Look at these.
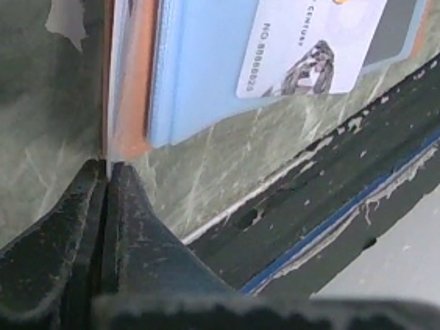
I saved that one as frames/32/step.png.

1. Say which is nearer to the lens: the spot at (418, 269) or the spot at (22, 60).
the spot at (22, 60)
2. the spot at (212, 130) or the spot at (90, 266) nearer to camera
the spot at (90, 266)
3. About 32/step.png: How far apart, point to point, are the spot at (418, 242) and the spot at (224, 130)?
Best guess: 0.268 meters.
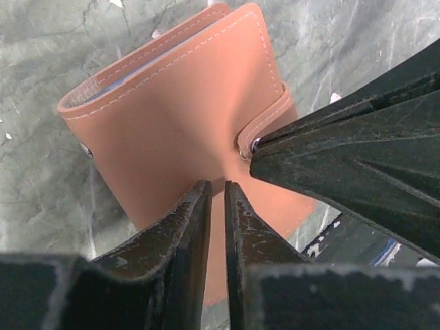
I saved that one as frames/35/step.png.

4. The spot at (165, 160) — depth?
The spot at (165, 160) sits about 0.135 meters away.
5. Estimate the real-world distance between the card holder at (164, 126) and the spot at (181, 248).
Straight line: 0.055 meters.
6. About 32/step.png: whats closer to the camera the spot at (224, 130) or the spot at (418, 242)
The spot at (224, 130) is closer to the camera.
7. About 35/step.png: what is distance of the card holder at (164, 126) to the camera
0.130 meters from the camera.
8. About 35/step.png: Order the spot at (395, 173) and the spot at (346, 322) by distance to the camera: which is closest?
The closer one is the spot at (346, 322).
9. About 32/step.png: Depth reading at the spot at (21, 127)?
It's roughly 0.162 meters from the lens.
